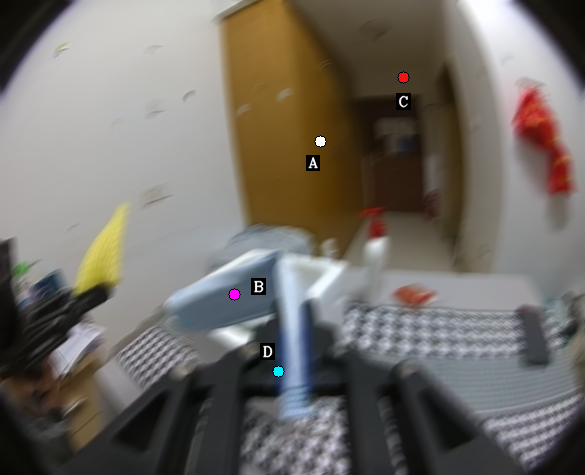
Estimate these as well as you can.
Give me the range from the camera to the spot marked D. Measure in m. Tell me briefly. Approximately 0.07 m.
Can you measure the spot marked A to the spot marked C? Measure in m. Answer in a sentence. The distance is about 2.71 m.
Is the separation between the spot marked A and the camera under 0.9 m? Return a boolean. false
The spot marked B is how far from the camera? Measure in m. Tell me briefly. Somewhere near 0.14 m.
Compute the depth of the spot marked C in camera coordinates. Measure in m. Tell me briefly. 2.55 m.
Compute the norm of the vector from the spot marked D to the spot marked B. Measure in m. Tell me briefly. Roughly 0.07 m in a straight line.
